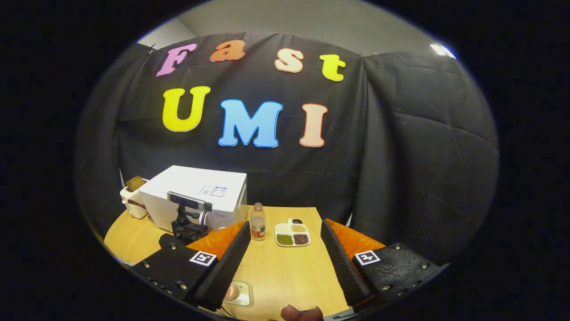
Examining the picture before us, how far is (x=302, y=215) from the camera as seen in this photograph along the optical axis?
28.01 inches

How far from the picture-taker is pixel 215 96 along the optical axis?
62.5cm

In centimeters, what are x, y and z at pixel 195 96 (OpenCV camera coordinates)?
(-50.7, -43.4, 59.6)

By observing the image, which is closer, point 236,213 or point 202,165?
point 236,213

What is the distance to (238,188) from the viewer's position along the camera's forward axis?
488 millimetres

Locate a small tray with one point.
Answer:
[244,295]

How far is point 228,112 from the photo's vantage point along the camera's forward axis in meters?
0.66

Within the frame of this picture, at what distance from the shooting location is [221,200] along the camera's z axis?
40.0 centimetres

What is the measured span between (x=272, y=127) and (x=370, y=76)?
0.83 metres

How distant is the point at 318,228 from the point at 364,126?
740 mm

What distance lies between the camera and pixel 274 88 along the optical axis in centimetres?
67.6

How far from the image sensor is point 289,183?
0.81m

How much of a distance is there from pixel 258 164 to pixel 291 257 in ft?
1.79

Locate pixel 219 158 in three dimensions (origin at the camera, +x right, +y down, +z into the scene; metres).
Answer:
(-0.357, -0.031, 0.715)

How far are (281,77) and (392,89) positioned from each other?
67.2 centimetres

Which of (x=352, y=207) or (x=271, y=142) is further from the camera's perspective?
(x=352, y=207)

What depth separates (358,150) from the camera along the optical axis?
32.50 inches

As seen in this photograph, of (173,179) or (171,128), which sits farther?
(171,128)
